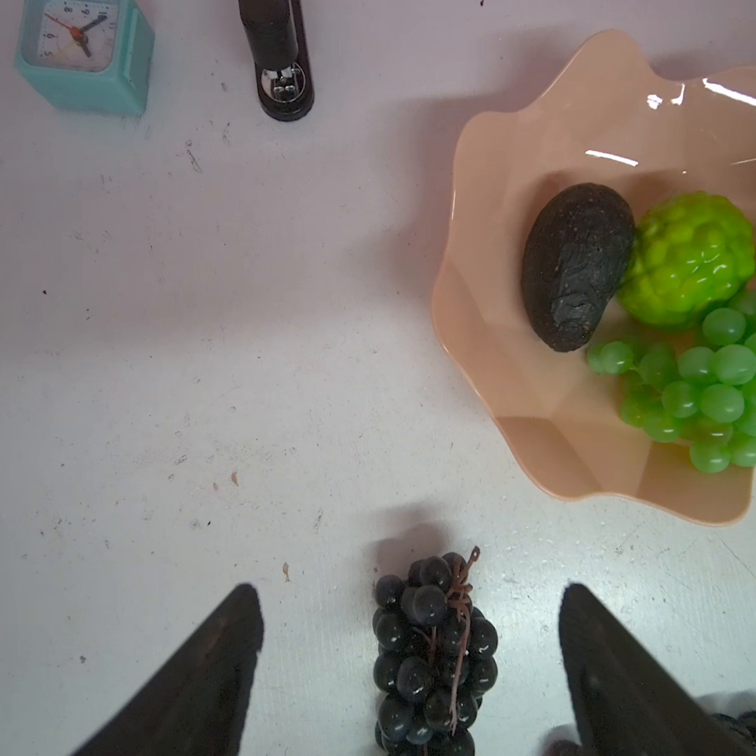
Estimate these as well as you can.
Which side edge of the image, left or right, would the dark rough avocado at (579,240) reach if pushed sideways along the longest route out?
left
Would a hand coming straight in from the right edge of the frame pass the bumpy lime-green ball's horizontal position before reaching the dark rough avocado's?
yes
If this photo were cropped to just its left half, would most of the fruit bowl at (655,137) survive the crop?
no
